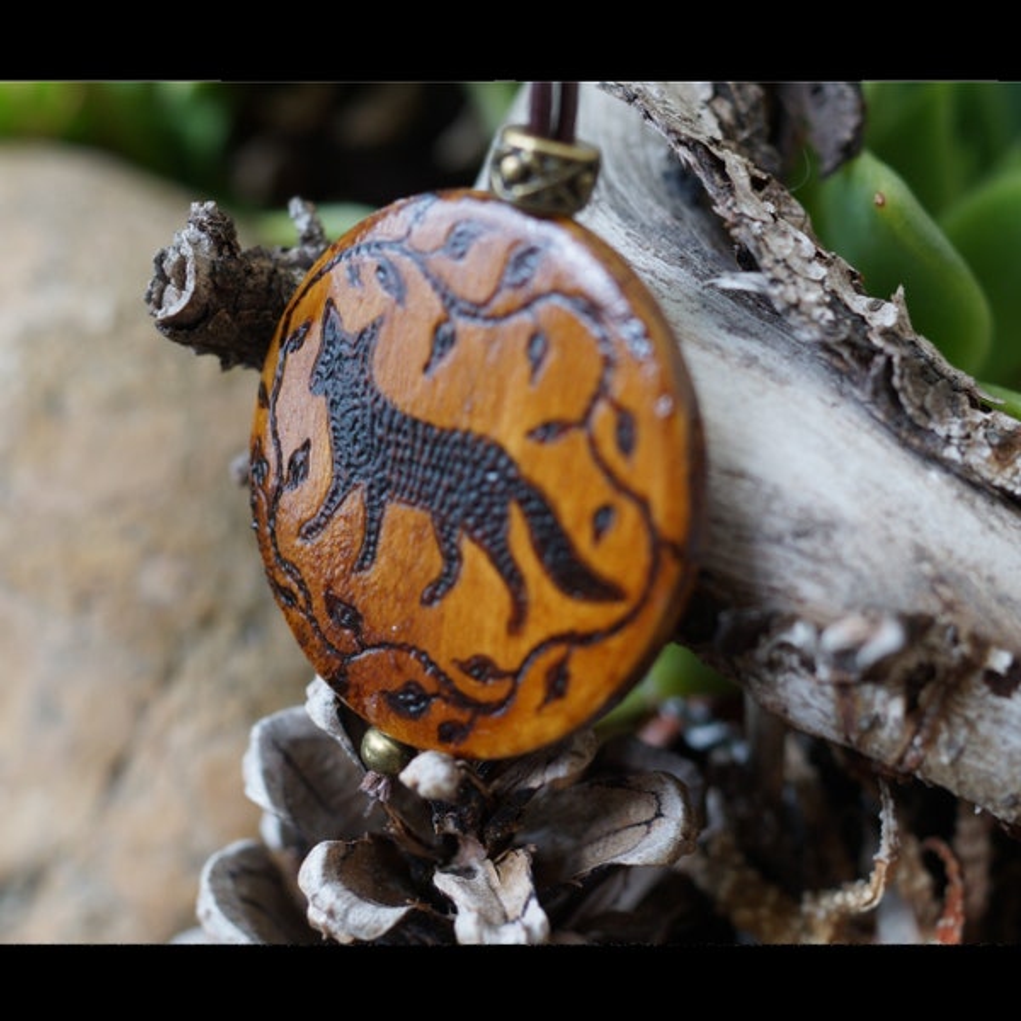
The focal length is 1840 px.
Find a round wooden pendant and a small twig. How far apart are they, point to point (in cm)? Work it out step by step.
Round wooden pendant: at (475, 472), depth ~ 13.1 cm
Small twig: at (228, 285), depth ~ 14.6 cm
Gap in the image plane ~ 2.5 cm
Depth gap = 14.6 - 13.1 = 1.5 cm
Distance = sqrt(gap in the image plane**2 + depth gap**2) = sqrt(2.5**2 + 1.5**2) = 2.9 cm
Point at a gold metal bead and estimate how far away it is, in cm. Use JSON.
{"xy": [543, 172], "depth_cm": 13.0}
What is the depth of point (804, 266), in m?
0.133
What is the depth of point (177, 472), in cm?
19.6
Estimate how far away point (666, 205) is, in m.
0.158
